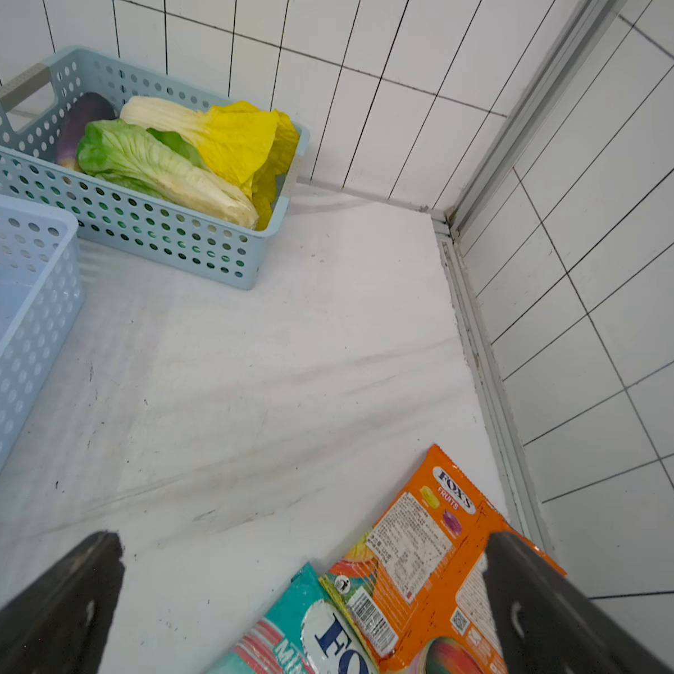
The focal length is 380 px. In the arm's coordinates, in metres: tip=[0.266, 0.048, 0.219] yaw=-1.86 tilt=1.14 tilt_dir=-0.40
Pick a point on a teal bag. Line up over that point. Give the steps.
Teal bag: at (304, 640)
Spot straight below the gripper: (232, 616)
Offset right in the picture ≈ 0.046 m
Offset up in the picture ≈ -0.011 m
Picture right, in the arm's axes = (cos(yaw), sin(yaw)) = (cos(-1.86), sin(-1.86)) = (-0.285, -0.958)
Picture up, in the arm's axes = (-sin(yaw), cos(yaw)) = (0.958, -0.285)
Move = offset right × picture right + offset up × picture up = 0.046 × (-0.285, -0.958) + (-0.011) × (0.958, -0.285) = (-0.024, -0.041) m
New position = tip + move = (0.266, 0.048) + (-0.024, -0.041) = (0.242, 0.007) m
Distance to move = √((-0.024)² + (-0.041)²) = 0.048 m
Lined up before the move (within 0.02 m)? 0.048 ≥ 0.02, so no
